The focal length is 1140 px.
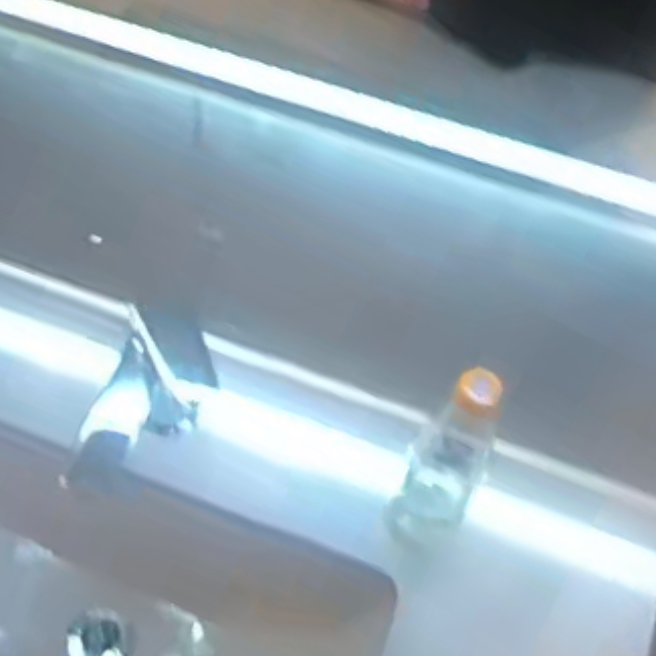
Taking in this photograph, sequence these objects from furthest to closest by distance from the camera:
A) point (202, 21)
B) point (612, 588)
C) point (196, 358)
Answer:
point (202, 21), point (612, 588), point (196, 358)

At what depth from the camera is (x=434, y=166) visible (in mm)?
702

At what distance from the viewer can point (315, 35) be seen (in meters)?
1.215

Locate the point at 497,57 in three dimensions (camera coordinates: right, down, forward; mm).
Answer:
(164, -265, 1133)

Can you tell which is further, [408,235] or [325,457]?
[325,457]

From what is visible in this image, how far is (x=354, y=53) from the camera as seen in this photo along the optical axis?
1.215 m

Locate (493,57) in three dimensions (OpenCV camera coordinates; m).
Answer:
(0.161, -0.265, 1.135)

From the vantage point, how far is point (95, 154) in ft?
3.479

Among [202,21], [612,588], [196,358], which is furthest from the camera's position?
[202,21]

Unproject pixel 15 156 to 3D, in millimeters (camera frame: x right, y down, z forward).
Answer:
(-295, -162, 1048)

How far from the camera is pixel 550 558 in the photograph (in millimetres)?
864

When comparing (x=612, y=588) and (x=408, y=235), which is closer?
(x=408, y=235)

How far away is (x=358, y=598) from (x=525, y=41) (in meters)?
0.579

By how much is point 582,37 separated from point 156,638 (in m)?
0.672

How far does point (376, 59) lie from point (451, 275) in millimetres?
500

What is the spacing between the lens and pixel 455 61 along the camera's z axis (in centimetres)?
114.6

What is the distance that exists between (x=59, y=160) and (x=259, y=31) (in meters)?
0.289

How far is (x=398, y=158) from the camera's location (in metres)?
0.705

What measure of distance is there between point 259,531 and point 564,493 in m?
0.236

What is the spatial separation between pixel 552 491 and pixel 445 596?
0.399ft

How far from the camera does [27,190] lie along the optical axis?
1.054m

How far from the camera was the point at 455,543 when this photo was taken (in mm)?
853

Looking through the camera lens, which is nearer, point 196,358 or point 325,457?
point 196,358
